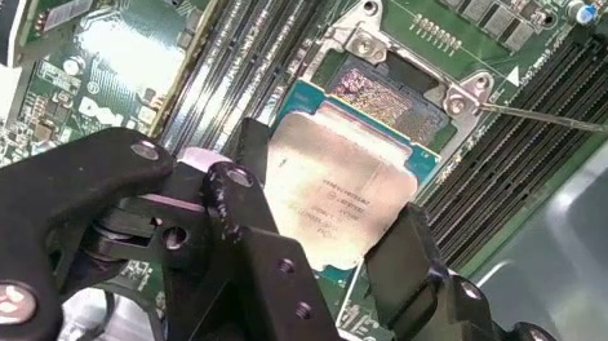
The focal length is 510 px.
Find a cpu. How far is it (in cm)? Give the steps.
Pixel: (334, 198)
Endpoints: (268, 150), (393, 221)
Size in the image = sqrt((393 - 268)^2 + (221 - 150)^2) = 144 px
Physical size ≈ 4.3 cm
Distance from the camera = focal length * physical size / size in the image = 510 * 4.3 / 144 = 15.2 cm
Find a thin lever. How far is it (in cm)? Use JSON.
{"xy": [554, 118], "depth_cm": 21.6}
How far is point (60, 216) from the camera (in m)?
0.08
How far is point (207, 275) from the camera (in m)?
0.10
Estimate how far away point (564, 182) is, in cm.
23.3
